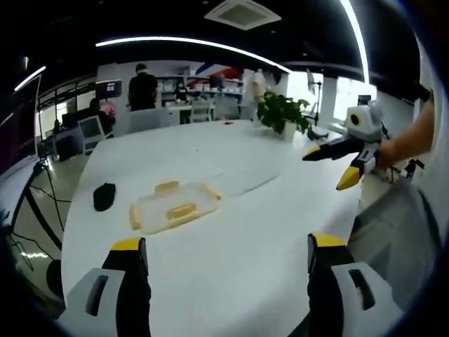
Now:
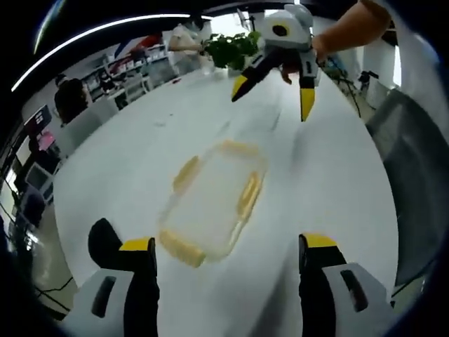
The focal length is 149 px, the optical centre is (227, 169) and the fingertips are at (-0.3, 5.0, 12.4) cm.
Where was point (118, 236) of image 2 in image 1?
[114, 195]
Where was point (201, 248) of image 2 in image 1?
[142, 223]
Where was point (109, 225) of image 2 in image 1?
[114, 189]
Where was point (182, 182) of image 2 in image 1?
[163, 191]
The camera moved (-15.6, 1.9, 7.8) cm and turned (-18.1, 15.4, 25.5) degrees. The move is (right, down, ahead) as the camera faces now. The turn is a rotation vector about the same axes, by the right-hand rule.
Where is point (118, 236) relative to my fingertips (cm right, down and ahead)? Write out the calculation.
Same point in image 1: (114, 195)
Lens distortion: too large to triangulate
Estimated depth ~ 16.9 cm
Right of the camera ~ -17.2 cm
Down from the camera ~ 10.5 cm
Offset = (right, down, depth) - fingertips = (-17.2, 10.5, 16.9) - (-0.3, 5.0, 12.4) = (-16.9, 5.5, 4.5) cm
Between the fingers? no
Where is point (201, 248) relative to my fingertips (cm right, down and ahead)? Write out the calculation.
Same point in image 1: (142, 223)
Lens distortion: too large to triangulate
Estimated depth ~ 15.6 cm
Right of the camera ~ -3.1 cm
Down from the camera ~ 9.3 cm
Offset = (right, down, depth) - fingertips = (-3.1, 9.3, 15.6) - (-0.3, 5.0, 12.4) = (-2.8, 4.3, 3.2) cm
Between the fingers? no
